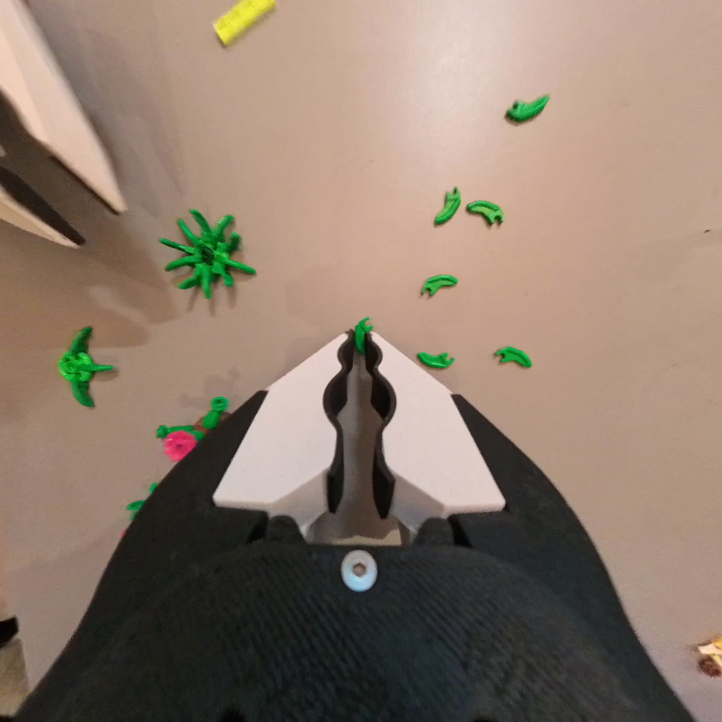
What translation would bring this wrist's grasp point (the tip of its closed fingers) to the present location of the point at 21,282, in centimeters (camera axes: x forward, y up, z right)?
(2.0, 3.0, -19.3)

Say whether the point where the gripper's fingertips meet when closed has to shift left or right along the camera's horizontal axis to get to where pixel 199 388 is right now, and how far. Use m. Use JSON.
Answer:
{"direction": "left", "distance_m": 0.092}

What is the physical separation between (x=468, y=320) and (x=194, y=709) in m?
0.158

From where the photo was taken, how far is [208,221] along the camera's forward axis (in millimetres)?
163

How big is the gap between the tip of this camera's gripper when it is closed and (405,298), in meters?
0.031

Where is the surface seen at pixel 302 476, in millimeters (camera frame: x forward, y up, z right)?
(69, -26, -13)

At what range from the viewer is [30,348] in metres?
0.176

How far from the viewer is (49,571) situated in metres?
0.188

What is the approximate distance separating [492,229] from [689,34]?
0.393 ft

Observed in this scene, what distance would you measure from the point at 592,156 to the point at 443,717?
0.208 meters

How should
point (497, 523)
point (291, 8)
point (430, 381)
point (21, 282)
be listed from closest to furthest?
point (497, 523) < point (430, 381) < point (291, 8) < point (21, 282)

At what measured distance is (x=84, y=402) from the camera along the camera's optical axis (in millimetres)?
172

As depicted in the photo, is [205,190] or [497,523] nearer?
[497,523]

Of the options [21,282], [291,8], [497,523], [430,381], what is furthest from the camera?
[21,282]

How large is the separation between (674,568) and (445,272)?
0.663 feet

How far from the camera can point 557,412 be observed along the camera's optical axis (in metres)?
0.161

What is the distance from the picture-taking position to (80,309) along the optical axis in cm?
17.2

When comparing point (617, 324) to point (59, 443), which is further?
point (59, 443)

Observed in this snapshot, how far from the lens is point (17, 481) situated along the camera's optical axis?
0.605 ft

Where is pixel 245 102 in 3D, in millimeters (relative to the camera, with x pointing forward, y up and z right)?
(156, 133, -59)

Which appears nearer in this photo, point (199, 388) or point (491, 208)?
point (491, 208)

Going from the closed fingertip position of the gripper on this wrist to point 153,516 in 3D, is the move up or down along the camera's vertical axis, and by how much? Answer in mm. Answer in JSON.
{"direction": "down", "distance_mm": 46}

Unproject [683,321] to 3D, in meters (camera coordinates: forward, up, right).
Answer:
(0.153, 0.020, 0.163)

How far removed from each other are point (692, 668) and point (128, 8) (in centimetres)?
46.2

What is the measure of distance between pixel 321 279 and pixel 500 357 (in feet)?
0.341

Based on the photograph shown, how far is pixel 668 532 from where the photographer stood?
16.2cm

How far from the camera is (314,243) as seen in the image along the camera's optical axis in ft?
0.528
